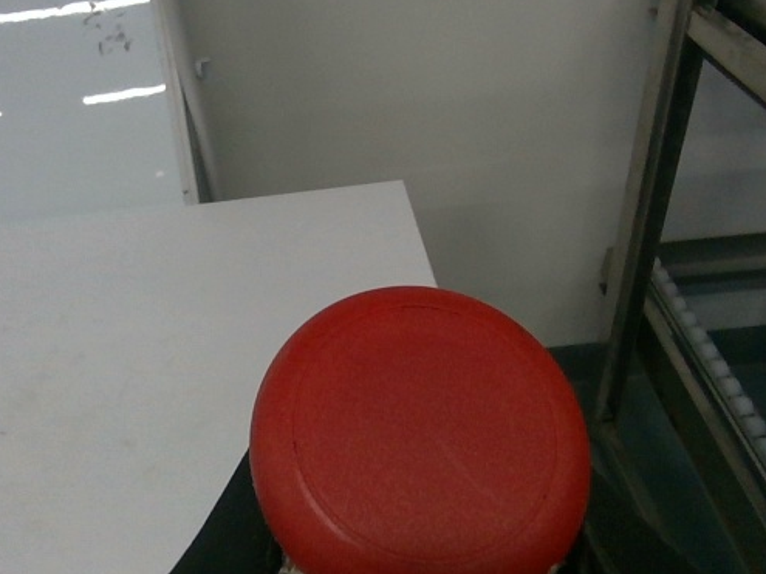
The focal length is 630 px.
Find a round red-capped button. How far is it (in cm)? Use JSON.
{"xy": [421, 452], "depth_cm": 6.3}
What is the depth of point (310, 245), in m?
0.629
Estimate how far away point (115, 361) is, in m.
0.519
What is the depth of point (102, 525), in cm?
39.6
